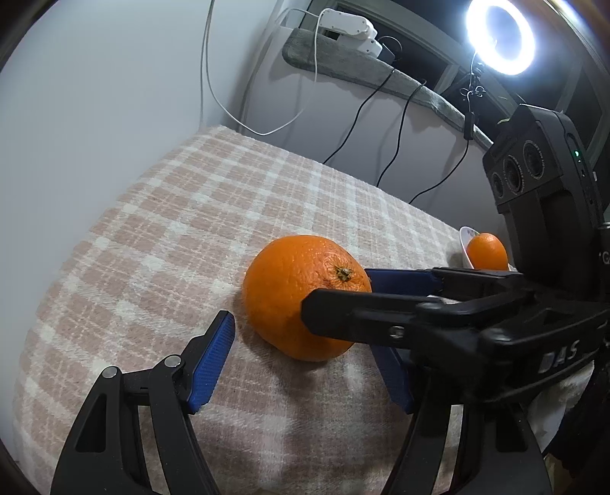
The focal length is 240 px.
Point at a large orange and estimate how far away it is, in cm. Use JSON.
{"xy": [295, 265], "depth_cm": 10.8}
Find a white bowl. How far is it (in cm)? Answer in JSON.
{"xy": [467, 234], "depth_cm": 29.9}
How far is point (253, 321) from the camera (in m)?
0.111
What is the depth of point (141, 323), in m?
0.106
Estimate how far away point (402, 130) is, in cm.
41.4
